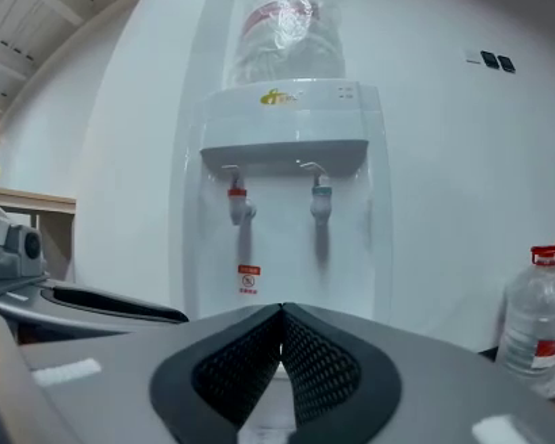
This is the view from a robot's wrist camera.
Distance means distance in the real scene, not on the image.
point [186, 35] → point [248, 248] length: 76.9 centimetres
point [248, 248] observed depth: 29.9 centimetres
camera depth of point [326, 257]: 27.8 centimetres
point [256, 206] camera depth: 29.8 centimetres
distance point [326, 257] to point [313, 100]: 22.1 centimetres
